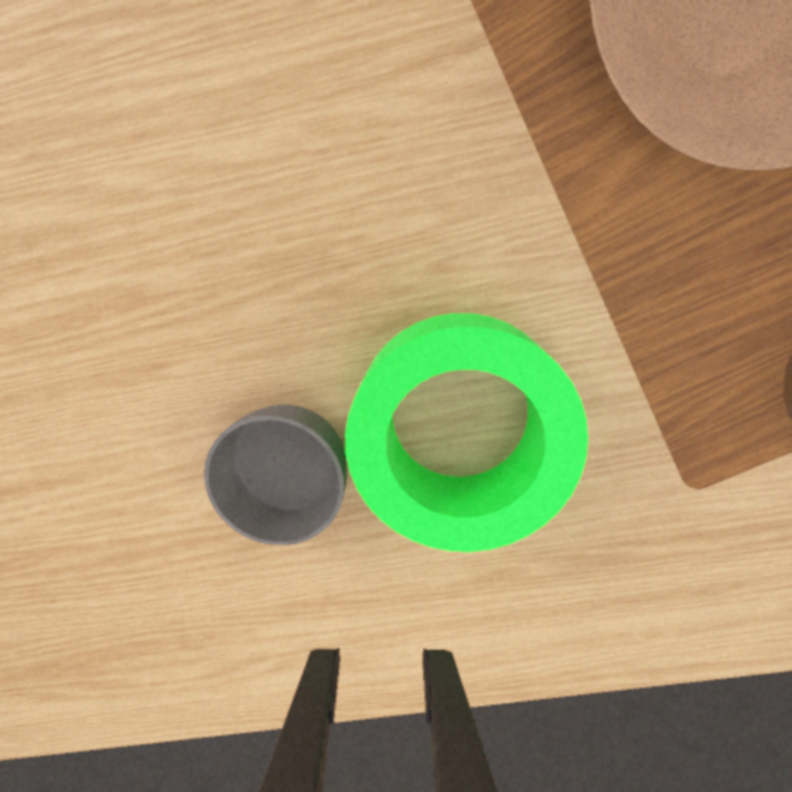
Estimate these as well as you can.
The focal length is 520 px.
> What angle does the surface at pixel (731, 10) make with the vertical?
About 90 degrees
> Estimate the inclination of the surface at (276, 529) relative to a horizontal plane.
About 86 degrees
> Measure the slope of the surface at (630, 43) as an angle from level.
About 43 degrees
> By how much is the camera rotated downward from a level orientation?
About 73 degrees
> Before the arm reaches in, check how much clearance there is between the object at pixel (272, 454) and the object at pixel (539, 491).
About 0.3 inches
